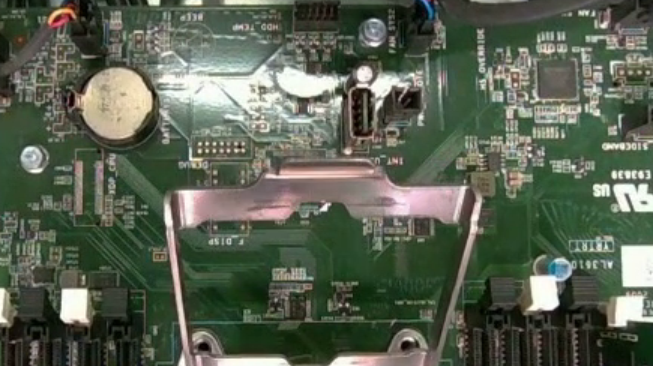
Which side of the green board at (x=527, y=104) would you tap to send it toward the middle of the picture, right or left?
A) right B) left
-> A
Scanning the photo from its right edge to its left, does the centre come before or after the green board at (x=527, y=104)?
A) before B) after
-> B
